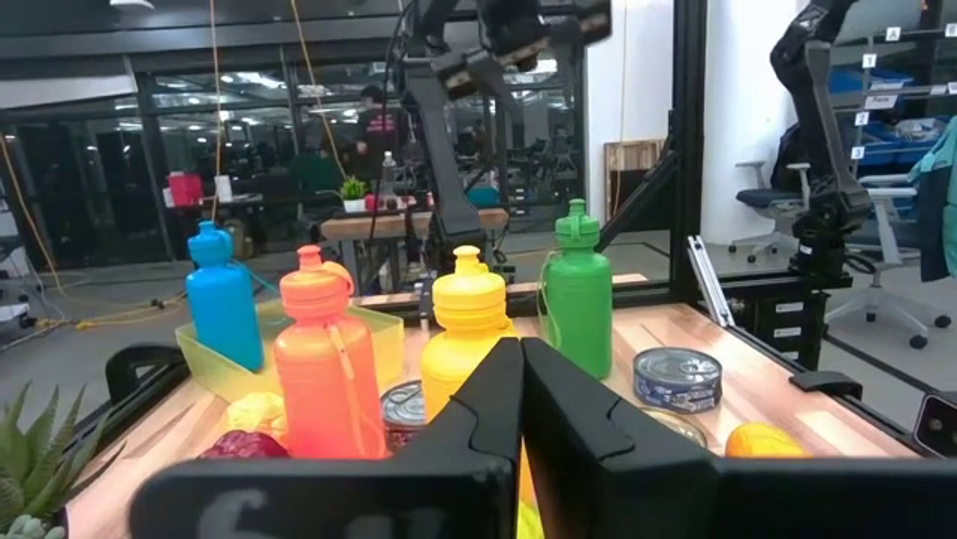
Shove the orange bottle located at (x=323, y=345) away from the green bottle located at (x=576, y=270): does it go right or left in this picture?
Left
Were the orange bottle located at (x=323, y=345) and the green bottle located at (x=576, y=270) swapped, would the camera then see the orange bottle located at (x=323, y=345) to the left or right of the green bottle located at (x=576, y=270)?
Right
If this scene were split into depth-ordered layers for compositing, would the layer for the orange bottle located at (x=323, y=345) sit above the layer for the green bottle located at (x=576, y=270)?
Yes
